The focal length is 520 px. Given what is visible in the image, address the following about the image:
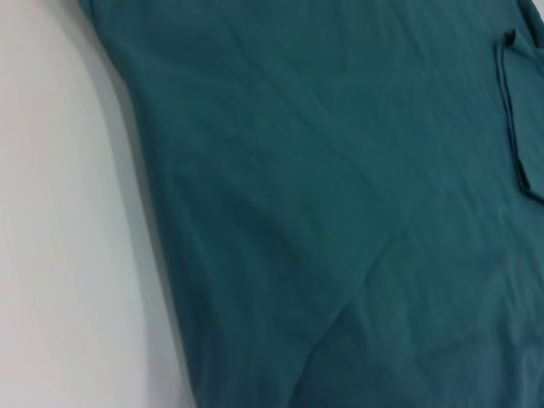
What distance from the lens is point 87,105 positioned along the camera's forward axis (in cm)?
22.2

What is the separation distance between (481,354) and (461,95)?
7.96 inches

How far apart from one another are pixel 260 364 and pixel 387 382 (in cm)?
6.9

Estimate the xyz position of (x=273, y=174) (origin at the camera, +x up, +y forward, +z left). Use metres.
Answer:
(0.016, 0.258, -0.003)

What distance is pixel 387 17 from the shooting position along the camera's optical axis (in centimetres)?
38.6

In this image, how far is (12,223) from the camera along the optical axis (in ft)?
0.608

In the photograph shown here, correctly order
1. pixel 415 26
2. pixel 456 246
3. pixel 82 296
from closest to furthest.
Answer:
pixel 82 296, pixel 456 246, pixel 415 26

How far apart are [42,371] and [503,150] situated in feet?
1.148

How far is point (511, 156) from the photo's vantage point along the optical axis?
0.396m

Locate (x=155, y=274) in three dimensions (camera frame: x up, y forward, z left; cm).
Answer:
(-2.7, 20.6, 4.4)

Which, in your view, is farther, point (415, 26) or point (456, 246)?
point (415, 26)

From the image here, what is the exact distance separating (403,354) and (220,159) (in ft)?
0.425

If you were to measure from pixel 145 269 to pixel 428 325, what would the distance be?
15.3 cm

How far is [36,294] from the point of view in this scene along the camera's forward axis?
0.179 m

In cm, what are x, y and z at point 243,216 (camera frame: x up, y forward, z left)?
(-0.4, 23.6, 1.1)

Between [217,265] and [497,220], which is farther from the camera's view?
[497,220]

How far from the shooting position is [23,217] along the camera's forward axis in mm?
188

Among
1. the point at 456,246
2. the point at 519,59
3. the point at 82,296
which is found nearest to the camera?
the point at 82,296

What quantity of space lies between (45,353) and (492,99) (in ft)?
1.244

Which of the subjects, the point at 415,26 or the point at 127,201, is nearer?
the point at 127,201

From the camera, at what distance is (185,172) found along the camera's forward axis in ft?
0.750

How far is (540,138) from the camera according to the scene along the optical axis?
0.433 m

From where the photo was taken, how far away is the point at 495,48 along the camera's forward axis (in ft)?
1.537
